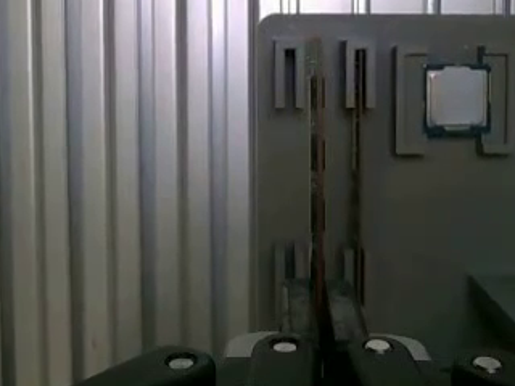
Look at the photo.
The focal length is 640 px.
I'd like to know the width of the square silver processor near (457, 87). 3.3cm
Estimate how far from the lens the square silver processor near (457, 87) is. 33.3cm
